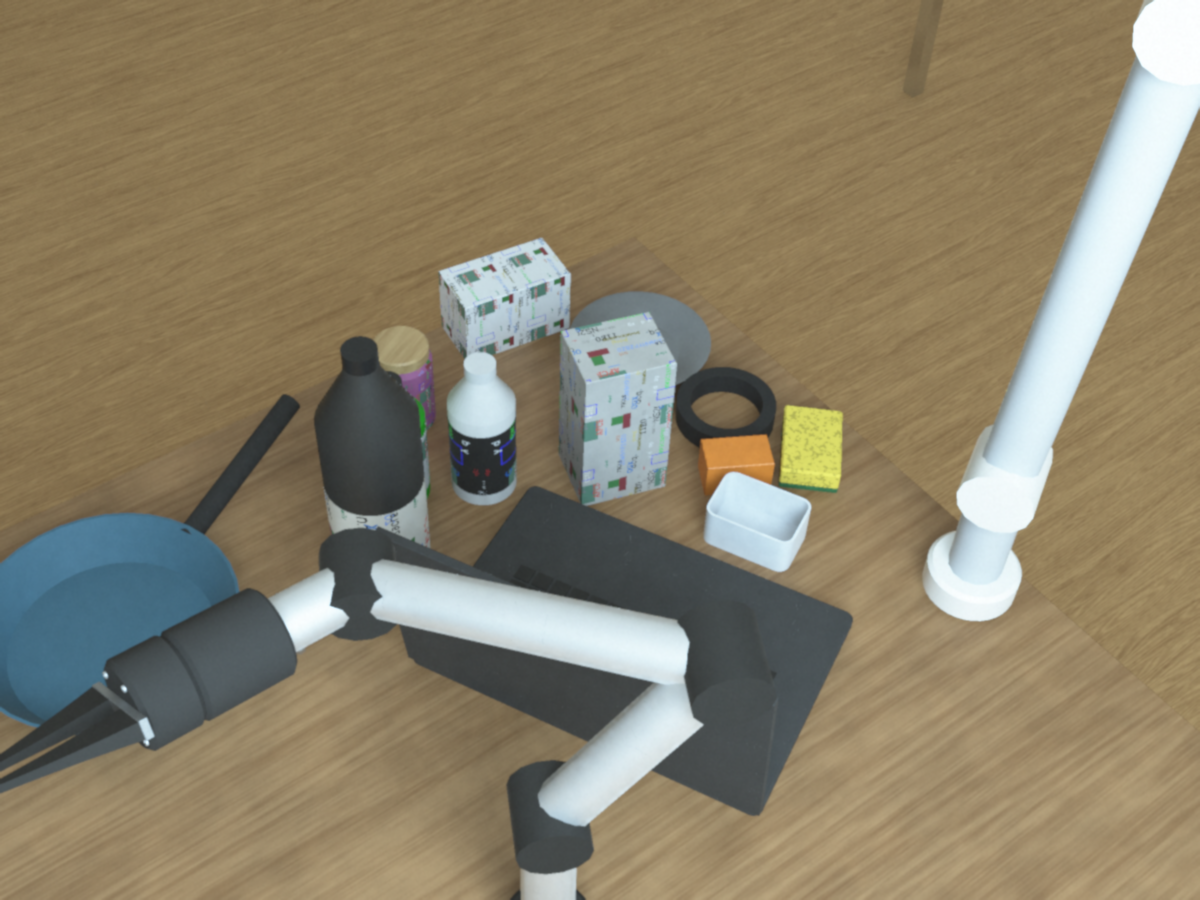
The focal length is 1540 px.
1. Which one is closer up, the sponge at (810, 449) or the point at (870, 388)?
The sponge at (810, 449).
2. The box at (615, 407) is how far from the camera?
Approx. 1.44m.
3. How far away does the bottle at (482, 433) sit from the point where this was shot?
Approx. 1.45m.
